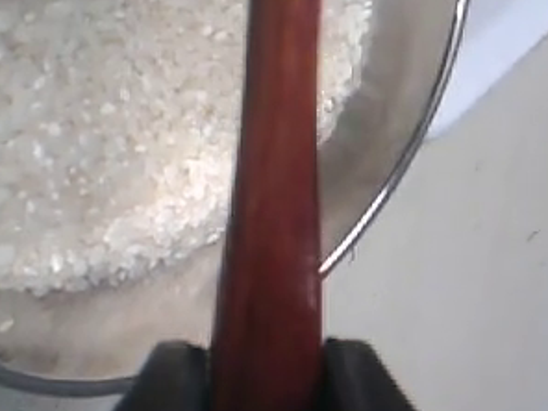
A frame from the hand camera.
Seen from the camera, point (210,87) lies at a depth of 204 mm.
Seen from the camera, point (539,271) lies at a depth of 462 mm.
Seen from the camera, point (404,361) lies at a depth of 405 mm.
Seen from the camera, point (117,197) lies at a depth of 194 mm.
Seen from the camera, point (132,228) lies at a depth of 200 mm.
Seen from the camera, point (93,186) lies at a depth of 189 mm.
